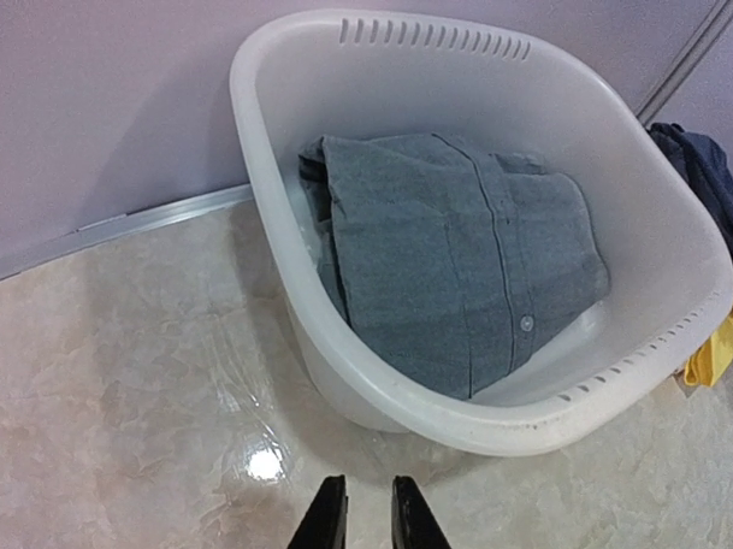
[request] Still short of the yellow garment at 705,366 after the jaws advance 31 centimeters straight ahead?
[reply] Nope
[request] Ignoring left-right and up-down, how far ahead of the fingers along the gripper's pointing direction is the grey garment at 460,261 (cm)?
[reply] 20.0 centimeters
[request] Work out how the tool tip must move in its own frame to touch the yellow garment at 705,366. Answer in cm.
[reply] Right by 35.0 centimeters; down by 12.6 centimeters; forward by 19.3 centimeters
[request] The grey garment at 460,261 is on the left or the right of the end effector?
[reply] Right
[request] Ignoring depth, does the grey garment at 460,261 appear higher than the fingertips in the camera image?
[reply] Yep
